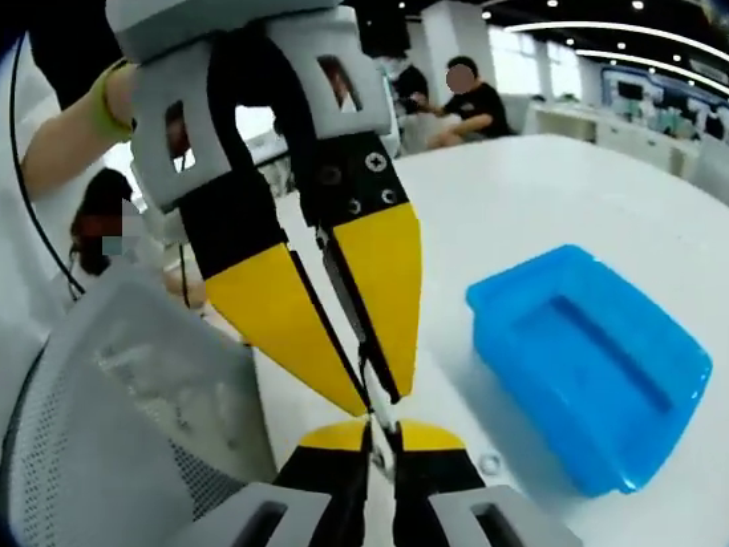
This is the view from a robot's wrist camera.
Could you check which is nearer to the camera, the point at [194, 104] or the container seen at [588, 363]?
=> the point at [194, 104]
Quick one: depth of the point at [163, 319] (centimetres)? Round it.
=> approximately 19 centimetres
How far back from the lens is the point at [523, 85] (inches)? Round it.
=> approximately 138 inches
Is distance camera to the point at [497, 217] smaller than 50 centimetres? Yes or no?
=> yes
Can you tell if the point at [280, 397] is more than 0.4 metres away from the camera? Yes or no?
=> no
